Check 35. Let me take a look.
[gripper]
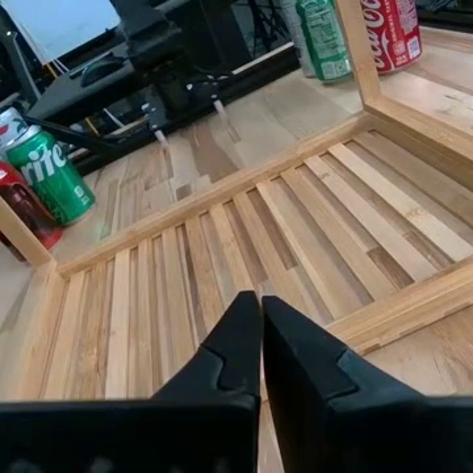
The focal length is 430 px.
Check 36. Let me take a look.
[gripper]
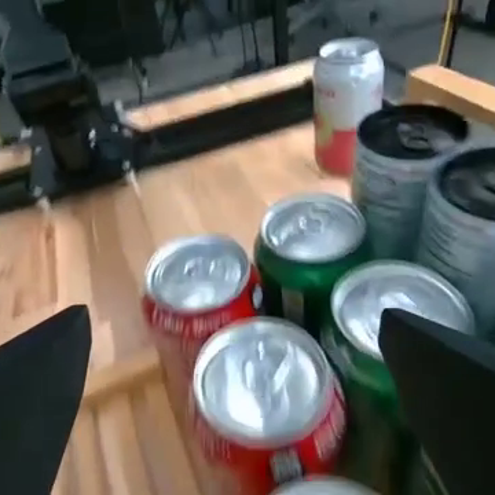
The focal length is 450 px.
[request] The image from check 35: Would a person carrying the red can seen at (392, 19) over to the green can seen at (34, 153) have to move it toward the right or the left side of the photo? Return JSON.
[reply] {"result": "left"}
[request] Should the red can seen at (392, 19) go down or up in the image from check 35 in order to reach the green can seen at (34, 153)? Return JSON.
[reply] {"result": "down"}
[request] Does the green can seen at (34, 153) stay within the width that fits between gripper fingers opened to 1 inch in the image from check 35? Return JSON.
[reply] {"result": false}
